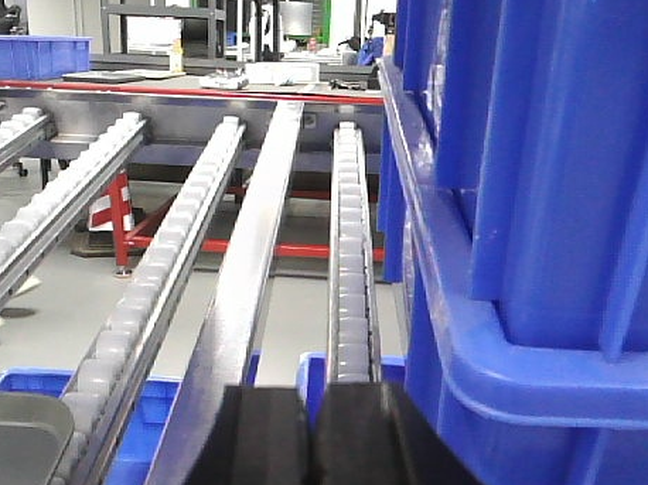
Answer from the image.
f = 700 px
Distance from the surface at (x=395, y=393) to the surface at (x=476, y=366)? Use centimeters.

10.1cm

How far from the camera would you say the surface at (x=570, y=293) is? Use centimeters.

20.5cm

Of the two, the surface at (x=70, y=94) and the surface at (x=570, y=365), which is closest to the camera?

the surface at (x=570, y=365)

From the camera, how far is the surface at (x=395, y=393)? Use centimeters.

10.4cm

Depth estimate for the surface at (x=476, y=366), please. Use centimeters.

19.9cm

Measure how far the surface at (x=570, y=293) and the surface at (x=570, y=365) are from each other. Use centimeters.

2.1cm

Using depth, how far is the surface at (x=510, y=147) from the surface at (x=500, y=232)? Use centimeters.

2.7cm

Please report the distance between the lens and the surface at (x=500, y=232). Use centimeters.

22.0cm

